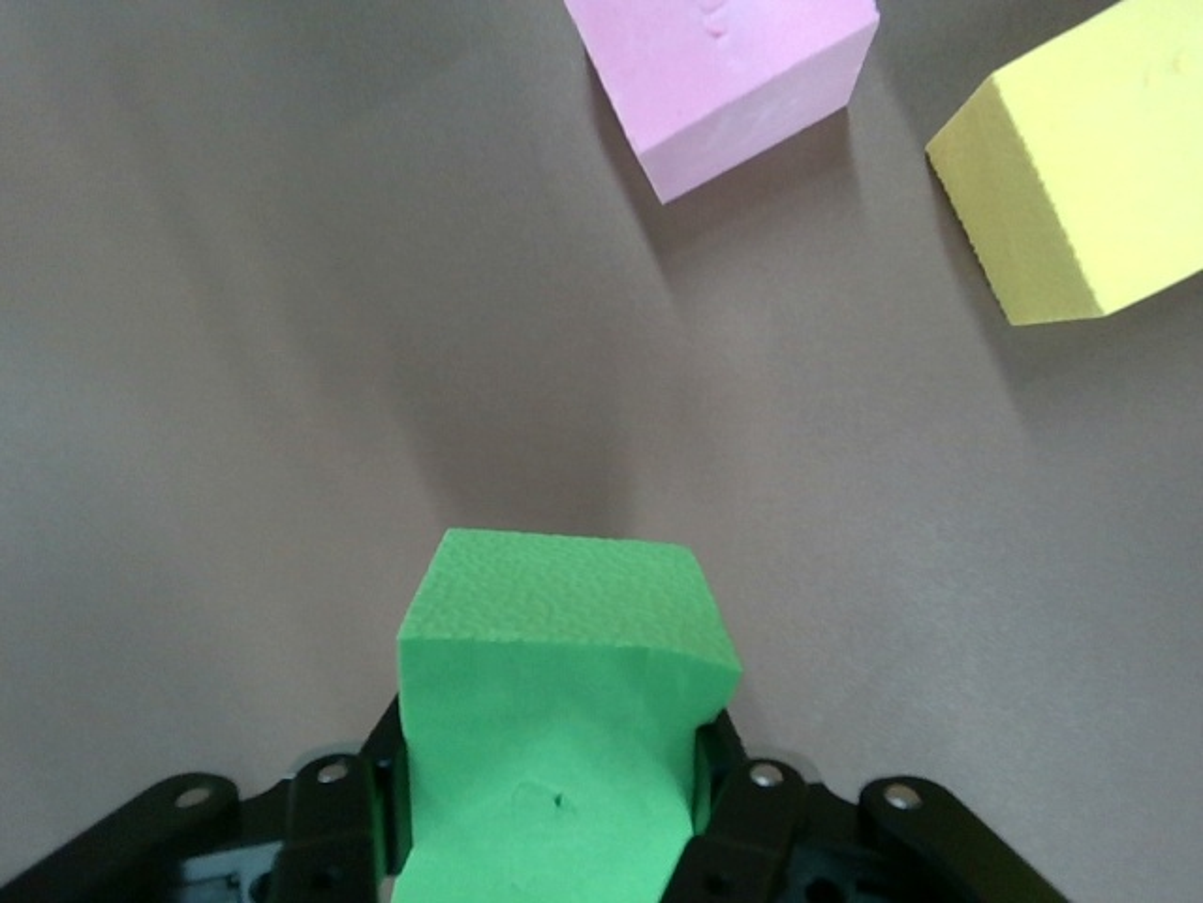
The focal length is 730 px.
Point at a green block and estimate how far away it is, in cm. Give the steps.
Location: (566, 659)
Edge pixels: (403, 716), (706, 720)
Size in pixels = sqrt((706 - 403)**2 + (720 - 716)**2) = 303 px
Actual size ~ 5.3 cm
Depth = focal length * actual size / size in pixels = 730 * 5.3 / 303 = 12.8 cm
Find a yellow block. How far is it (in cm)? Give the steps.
Location: (1066, 164)
Edge pixels: (1048, 44), (1166, 286)
Size in pixels = sqrt((1166 - 1048)**2 + (286 - 44)**2) = 269 px
Actual size ~ 5.9 cm
Depth = focal length * actual size / size in pixels = 730 * 5.9 / 269 = 16.0 cm
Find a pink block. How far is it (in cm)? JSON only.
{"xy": [711, 79], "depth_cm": 17.3}
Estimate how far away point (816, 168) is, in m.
0.226
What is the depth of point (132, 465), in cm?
28.5
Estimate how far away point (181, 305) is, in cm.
27.2
